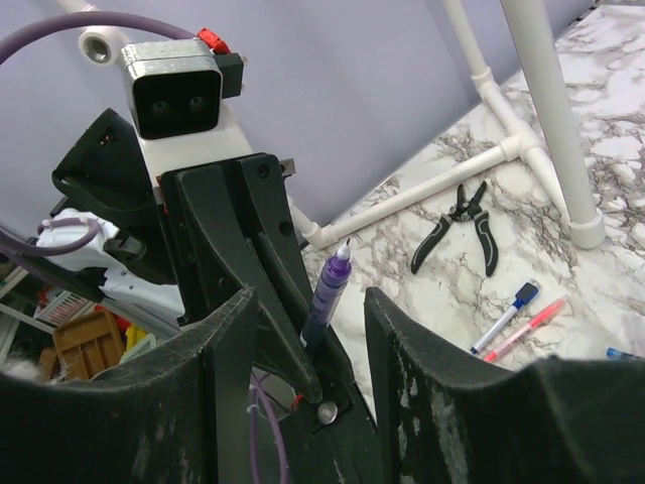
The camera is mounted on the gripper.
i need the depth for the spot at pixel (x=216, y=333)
Roughly 3.8 inches.

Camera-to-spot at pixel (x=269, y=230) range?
Roughly 7.8 inches.

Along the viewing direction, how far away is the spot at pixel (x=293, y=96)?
Roughly 25.7 inches.

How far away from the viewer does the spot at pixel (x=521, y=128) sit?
Roughly 22.7 inches.

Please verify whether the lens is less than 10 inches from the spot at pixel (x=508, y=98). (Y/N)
N.

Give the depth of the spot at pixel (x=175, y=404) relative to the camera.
Roughly 2.5 inches.

